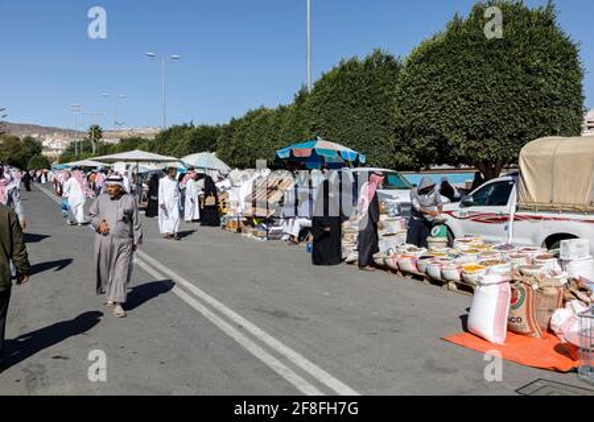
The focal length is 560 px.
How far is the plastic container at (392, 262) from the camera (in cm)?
1042.6
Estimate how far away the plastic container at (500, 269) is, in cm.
715.8
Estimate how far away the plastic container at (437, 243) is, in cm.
1046.1
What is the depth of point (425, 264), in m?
9.641
